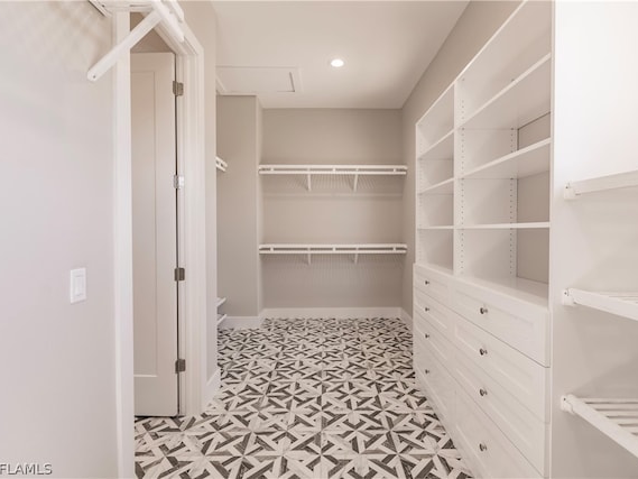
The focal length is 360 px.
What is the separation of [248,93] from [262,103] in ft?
1.18

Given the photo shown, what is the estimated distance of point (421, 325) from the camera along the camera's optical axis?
2.60 meters

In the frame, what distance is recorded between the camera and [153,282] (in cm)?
229

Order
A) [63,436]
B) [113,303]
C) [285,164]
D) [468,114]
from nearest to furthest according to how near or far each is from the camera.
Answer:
[63,436]
[113,303]
[468,114]
[285,164]

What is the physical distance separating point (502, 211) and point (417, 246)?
0.88m

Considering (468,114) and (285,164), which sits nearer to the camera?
(468,114)

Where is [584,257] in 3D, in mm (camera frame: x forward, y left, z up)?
(1101, -832, -56)

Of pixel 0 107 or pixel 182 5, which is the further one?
pixel 182 5

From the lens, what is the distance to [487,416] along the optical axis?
1.53m

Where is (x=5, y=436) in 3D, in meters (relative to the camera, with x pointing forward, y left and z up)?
(0.90, 0.76, -0.48)

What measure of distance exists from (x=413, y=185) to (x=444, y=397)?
2.52m

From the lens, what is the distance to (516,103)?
5.23ft

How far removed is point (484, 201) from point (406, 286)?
103 inches

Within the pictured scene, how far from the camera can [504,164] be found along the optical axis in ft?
5.20

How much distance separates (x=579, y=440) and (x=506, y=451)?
33 centimetres

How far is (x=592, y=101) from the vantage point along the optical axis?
1.10 meters

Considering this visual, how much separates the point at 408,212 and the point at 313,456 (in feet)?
9.86

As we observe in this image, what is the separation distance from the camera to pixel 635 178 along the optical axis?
0.87m

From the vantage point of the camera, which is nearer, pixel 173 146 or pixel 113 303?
pixel 113 303

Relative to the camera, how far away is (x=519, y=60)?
167cm

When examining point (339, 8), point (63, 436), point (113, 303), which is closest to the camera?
point (63, 436)

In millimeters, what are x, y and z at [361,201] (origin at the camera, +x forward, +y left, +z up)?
(4722, -565, 500)

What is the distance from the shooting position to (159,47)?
2.47 meters
